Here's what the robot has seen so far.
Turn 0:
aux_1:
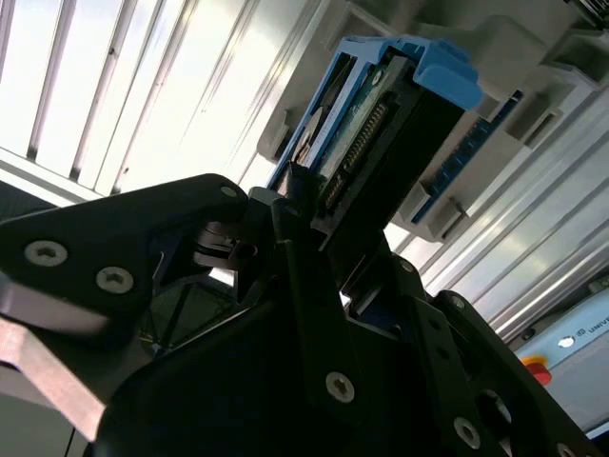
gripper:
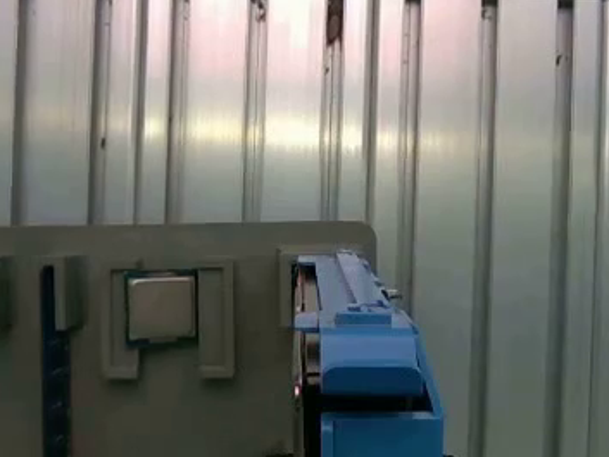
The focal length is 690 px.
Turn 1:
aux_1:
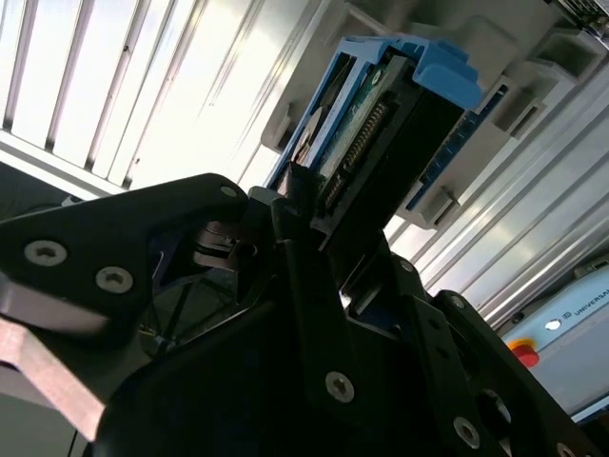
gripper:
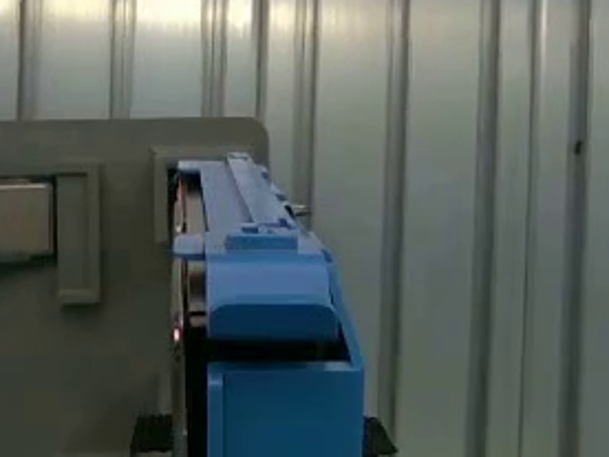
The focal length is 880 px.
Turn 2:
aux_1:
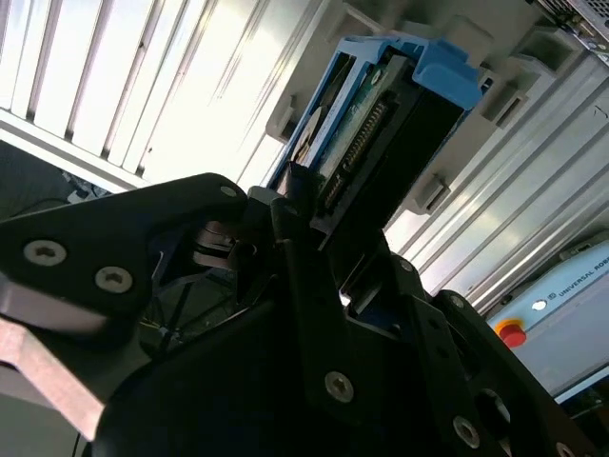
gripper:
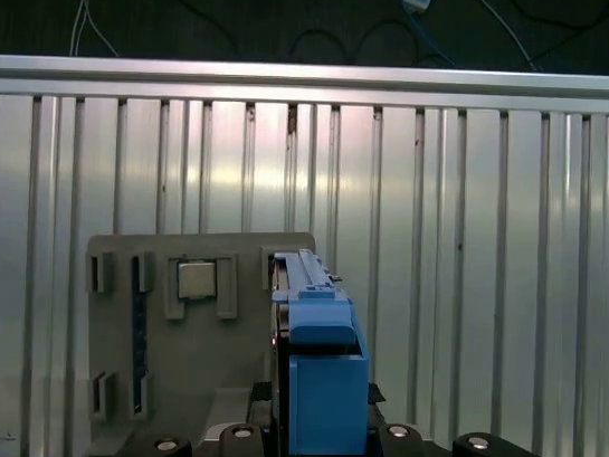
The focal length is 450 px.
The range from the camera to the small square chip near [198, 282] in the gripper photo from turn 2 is 391 mm.
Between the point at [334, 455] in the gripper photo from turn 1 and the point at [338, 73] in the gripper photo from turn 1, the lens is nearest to the point at [334, 455] in the gripper photo from turn 1.
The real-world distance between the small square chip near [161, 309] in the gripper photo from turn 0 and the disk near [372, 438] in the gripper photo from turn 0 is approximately 236 mm.
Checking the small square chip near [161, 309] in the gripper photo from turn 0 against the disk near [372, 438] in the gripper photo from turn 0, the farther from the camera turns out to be the small square chip.
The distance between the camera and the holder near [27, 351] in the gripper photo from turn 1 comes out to 368 mm.
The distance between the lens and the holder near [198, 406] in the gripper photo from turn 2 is 398 mm.
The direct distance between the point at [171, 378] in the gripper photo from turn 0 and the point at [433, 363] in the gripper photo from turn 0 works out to 133 mm.
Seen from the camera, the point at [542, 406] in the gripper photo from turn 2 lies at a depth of 423 mm.
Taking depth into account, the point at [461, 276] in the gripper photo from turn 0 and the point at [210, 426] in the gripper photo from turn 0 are 148 mm apart.
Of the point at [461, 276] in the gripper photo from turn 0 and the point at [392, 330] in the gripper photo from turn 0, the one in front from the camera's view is the point at [392, 330] in the gripper photo from turn 0.
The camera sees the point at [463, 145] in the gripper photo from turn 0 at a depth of 354 mm.
